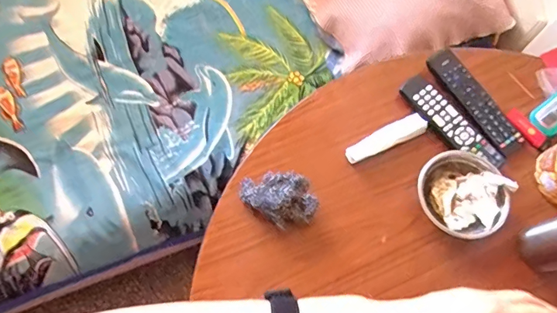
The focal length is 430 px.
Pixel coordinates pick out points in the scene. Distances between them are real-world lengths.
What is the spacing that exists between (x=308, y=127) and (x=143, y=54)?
53.8 centimetres

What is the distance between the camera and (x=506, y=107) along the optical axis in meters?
0.705

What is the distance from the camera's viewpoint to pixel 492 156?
64.0cm

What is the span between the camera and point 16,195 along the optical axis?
904mm

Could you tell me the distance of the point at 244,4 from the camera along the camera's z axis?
105.2 cm

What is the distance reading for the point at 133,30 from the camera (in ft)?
3.339

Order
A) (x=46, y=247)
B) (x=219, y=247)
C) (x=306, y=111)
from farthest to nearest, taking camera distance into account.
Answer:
(x=46, y=247), (x=306, y=111), (x=219, y=247)

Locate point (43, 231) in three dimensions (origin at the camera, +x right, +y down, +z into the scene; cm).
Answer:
(-48.8, 15.6, 89.6)

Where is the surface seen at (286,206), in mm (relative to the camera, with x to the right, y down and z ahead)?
(12, 69, 593)

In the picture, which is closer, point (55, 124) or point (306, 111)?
point (306, 111)

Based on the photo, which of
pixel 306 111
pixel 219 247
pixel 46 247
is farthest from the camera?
pixel 46 247

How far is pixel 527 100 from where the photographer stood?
2.311ft

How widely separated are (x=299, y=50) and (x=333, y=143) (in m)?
0.421

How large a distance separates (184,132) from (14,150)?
36.0cm

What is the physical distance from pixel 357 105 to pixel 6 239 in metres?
0.744

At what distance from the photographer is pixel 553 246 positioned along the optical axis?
1.769 ft

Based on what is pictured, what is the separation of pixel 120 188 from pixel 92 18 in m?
0.410

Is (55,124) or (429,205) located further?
(55,124)

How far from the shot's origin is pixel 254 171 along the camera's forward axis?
64.3 centimetres

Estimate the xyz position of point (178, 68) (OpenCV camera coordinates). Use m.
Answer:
(-0.233, -0.205, 1.005)

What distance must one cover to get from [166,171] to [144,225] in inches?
4.90

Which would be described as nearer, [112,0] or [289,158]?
[289,158]

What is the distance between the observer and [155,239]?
0.965 m
